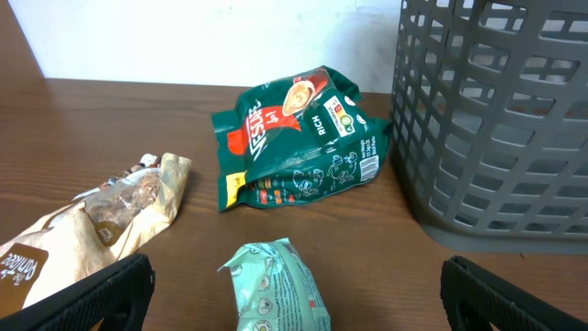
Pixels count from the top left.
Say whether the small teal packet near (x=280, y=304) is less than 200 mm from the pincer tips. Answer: yes
